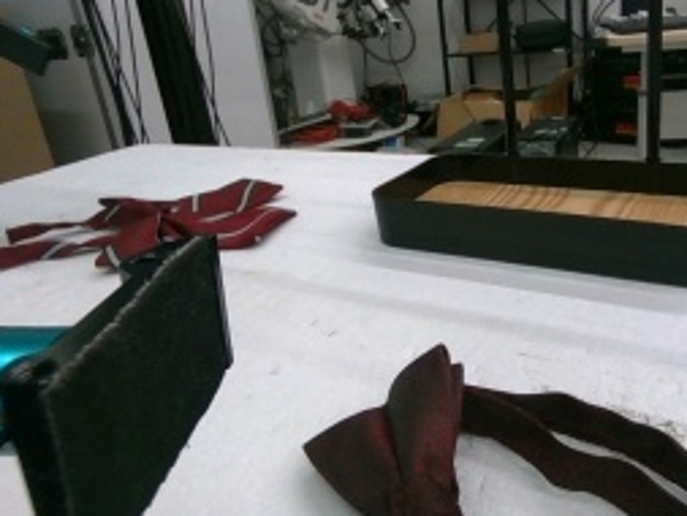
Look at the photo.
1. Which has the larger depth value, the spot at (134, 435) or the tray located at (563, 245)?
the tray located at (563, 245)
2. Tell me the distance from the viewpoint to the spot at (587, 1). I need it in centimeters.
roughly 281.3 centimeters
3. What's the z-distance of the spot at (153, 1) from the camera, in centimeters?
roughly 142.9 centimeters
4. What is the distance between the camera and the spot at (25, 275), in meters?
roughly 0.398 meters
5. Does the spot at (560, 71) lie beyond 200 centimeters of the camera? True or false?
true
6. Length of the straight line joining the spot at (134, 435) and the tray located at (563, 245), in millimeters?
roughly 244 millimeters
